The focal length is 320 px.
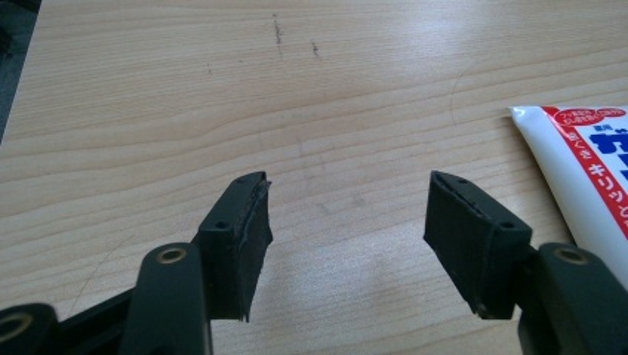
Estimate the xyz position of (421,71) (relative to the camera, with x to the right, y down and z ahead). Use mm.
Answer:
(62, -61, 186)

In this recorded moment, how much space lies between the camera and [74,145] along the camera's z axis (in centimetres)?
16.1

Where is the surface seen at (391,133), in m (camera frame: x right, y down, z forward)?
(0.040, -0.023, 0.165)

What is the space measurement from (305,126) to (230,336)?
10.2 centimetres

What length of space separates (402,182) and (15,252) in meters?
0.172

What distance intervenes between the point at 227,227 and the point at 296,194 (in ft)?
0.260

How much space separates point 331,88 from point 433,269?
0.353 feet

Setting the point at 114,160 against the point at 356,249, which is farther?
the point at 114,160

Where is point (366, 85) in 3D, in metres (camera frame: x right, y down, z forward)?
(0.029, -0.052, 0.181)

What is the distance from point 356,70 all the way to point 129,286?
0.156m

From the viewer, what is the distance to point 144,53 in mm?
192

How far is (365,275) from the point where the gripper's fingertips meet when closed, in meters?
0.039

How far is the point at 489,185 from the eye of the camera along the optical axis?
0.151m

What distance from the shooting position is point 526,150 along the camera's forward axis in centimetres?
16.0

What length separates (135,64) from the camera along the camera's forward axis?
0.616ft

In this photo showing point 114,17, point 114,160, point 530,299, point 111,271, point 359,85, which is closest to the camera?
point 530,299

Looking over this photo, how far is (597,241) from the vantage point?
0.120 meters

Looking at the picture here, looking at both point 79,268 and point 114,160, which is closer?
point 79,268

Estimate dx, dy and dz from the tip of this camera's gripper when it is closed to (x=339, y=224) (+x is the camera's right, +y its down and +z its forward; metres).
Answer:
(0.002, 0.013, 0.028)

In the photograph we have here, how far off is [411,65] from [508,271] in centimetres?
14.5

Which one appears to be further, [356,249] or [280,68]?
[280,68]

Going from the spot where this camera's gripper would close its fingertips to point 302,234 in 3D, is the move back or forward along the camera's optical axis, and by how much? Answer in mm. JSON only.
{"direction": "forward", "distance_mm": 26}

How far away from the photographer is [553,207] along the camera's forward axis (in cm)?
14.6

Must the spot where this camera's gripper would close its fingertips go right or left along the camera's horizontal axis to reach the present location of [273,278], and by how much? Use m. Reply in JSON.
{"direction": "left", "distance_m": 0.026}

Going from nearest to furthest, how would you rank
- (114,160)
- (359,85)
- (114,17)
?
1. (114,160)
2. (359,85)
3. (114,17)

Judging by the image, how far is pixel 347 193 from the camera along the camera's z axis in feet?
0.489

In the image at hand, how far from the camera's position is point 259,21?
20.6 cm
